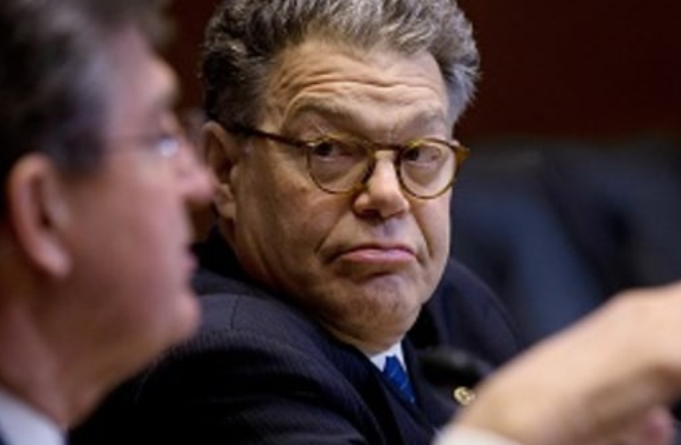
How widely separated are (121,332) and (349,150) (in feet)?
5.70

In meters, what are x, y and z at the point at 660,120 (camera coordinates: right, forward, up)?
(0.70, 9.84, 0.22)

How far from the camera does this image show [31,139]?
10.8 feet

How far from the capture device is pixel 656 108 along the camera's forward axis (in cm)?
983

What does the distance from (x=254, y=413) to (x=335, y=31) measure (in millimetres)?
605

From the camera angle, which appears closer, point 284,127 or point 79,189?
point 79,189

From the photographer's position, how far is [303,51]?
205 inches

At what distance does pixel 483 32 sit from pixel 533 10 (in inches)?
5.8

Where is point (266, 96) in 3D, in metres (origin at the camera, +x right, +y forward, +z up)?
(-0.09, 5.26, 0.15)

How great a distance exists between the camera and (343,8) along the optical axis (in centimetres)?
520

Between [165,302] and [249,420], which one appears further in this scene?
[249,420]

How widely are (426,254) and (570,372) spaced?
6.34 ft

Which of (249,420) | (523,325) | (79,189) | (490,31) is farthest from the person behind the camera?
(490,31)

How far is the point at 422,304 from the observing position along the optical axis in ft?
17.6

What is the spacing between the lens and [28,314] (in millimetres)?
3362

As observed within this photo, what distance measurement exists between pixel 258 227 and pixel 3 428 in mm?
1872

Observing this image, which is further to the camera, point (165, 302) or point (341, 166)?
point (341, 166)

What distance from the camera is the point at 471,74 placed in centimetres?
550

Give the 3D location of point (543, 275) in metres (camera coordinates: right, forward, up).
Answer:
(0.35, 7.84, -0.09)

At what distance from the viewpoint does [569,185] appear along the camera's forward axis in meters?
8.01

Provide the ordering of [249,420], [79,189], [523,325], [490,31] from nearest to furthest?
[79,189] → [249,420] → [523,325] → [490,31]

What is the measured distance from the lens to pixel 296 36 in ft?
17.2

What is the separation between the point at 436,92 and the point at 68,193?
1.96 m
